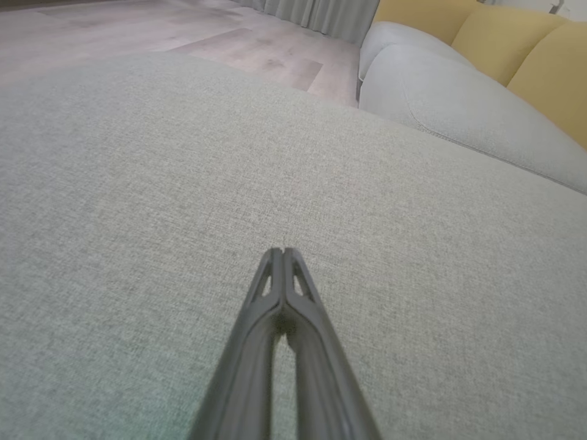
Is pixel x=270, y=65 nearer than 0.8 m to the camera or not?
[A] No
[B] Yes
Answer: [A]
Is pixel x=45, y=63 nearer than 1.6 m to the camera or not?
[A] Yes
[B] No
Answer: [A]
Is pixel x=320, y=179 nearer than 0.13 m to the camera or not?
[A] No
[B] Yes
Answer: [A]
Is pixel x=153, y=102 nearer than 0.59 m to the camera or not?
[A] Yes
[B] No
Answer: [A]
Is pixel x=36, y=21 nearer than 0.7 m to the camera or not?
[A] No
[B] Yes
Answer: [A]
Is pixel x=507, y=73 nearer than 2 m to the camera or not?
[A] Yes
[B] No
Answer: [A]
